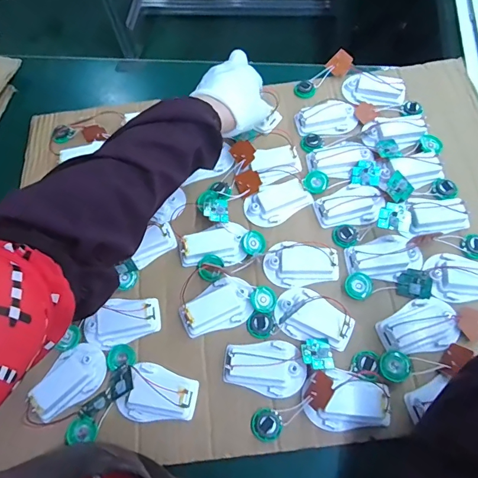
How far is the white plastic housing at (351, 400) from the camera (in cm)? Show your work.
Opposite edges: (301, 397), (390, 397)
True span ≈ 8.3 cm
Apparent span = 390 − 301 = 89 px
Focal length ≈ 400 px
Depth = focal length × true span ÷ apparent span = 400 × 8.3 ÷ 89 = 37.3 cm
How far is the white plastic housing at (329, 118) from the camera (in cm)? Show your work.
Opposite edges: (296, 126), (354, 111)
True span ≈ 7.9 cm
Apparent span = √((354 − 296)² + (126 − 111)²) = 60 px
Depth = focal length × true span ÷ apparent span = 400 × 7.9 ÷ 60 = 52.7 cm
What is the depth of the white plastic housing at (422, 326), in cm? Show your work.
Opposite edges: (375, 330), (456, 322)
True span ≈ 8.2 cm
Apparent span = √((456 − 375)² + (330 − 322)²) = 81 px
Depth = focal length × true span ÷ apparent span = 400 × 8.2 ÷ 81 = 40.5 cm
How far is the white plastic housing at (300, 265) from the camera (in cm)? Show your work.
Opposite edges: (262, 265), (338, 265)
True span ≈ 8.4 cm
Apparent span = 338 − 262 = 76 px
Depth = focal length × true span ÷ apparent span = 400 × 8.4 ÷ 76 = 44.2 cm
